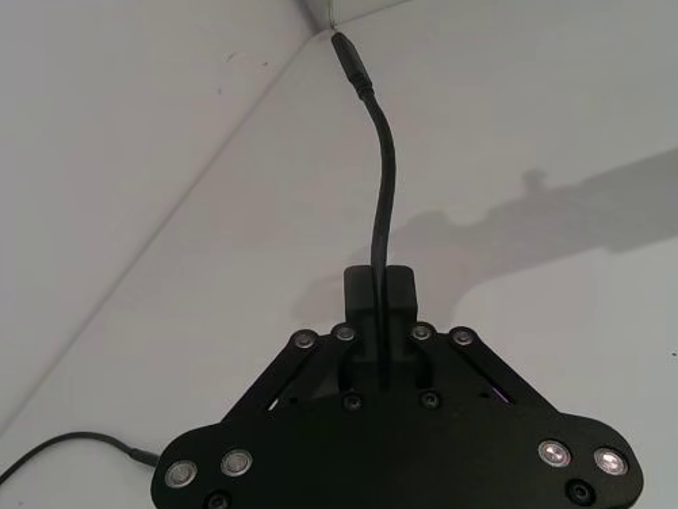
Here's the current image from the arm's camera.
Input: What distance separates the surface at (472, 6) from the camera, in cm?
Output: 63.8 cm
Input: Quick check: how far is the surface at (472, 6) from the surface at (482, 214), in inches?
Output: 15.2 in
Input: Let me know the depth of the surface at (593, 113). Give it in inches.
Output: 15.5 in
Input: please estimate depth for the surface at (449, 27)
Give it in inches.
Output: 24.7 in
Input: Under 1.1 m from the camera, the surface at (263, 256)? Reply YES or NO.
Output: YES
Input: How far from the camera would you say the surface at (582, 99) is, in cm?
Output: 40.9 cm
